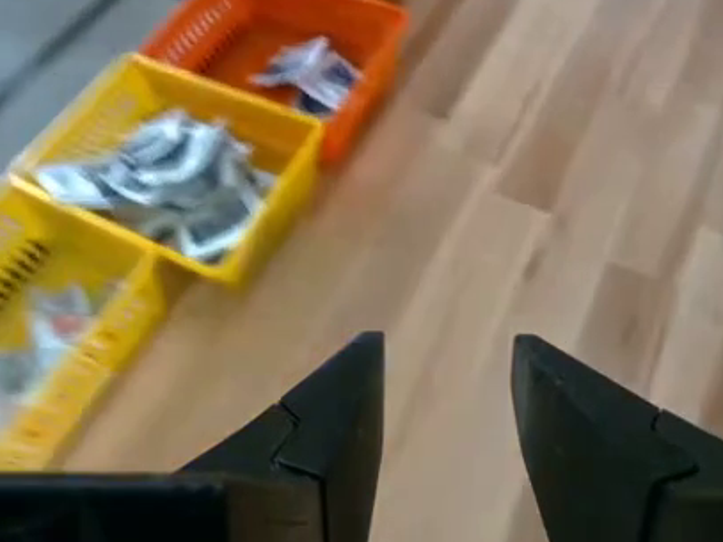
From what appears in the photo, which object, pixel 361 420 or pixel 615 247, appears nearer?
pixel 361 420

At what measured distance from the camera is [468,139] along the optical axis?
0.399 meters

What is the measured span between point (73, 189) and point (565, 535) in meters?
0.335

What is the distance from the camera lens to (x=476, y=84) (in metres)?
0.424

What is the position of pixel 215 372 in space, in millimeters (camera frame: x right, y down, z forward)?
(-82, 57, 331)

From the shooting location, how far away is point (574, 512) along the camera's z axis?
0.249 feet

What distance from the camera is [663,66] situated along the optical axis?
416 millimetres

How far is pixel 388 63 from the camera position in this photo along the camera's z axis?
39.5 cm

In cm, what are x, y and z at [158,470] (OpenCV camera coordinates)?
(-10.6, 10.4, 30.7)

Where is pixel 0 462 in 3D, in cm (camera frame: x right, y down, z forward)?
(-16.8, 8.9, 27.7)

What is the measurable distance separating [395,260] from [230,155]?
4.57 inches

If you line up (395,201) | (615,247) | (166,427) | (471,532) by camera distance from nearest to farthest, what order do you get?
1. (471,532)
2. (166,427)
3. (615,247)
4. (395,201)

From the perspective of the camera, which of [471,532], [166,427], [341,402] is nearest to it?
[341,402]

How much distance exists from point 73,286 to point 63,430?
89 millimetres

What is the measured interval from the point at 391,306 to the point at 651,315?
0.493ft

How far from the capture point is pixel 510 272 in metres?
0.344

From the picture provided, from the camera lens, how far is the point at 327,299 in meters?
0.348

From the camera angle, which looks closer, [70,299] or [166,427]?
[166,427]

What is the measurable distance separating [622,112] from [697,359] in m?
0.186

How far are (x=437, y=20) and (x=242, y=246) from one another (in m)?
0.274

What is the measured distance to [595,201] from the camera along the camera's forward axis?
0.363 m

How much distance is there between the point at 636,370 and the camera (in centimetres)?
30.6

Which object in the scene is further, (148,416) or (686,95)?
(686,95)
